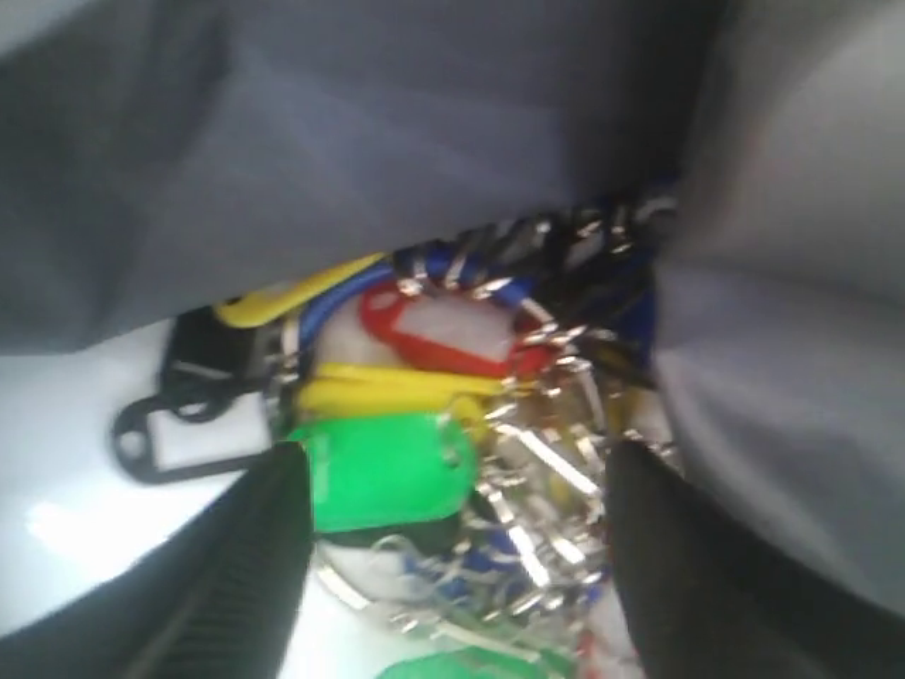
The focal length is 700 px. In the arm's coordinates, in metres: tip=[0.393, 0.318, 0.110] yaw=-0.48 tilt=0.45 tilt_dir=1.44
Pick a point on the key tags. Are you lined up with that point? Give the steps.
Key tags: pixel (389, 468)
Spot straight below the gripper: (482, 470)
Error right in the image ≈ -0.021 m
Error up in the image ≈ 0.001 m
Image right, in the arm's axes = (cos(yaw), sin(yaw)) = (cos(-0.48), sin(-0.48)) = (0.887, -0.462)
Image up, in the arm's axes = (-sin(yaw), cos(yaw)) = (0.462, 0.887)
Move = error right × image right + error up × image up = -0.021 × (0.887, -0.462) + 0.001 × (0.462, 0.887) = (-0.018, 0.011) m
New position = tip + move = (0.393, 0.318) + (-0.018, 0.011) = (0.375, 0.329) m
Length of the move = √((-0.018)² + 0.011²) = 0.021 m
Lined up (within 0.02 m)? 0.021 ≥ 0.02, so no
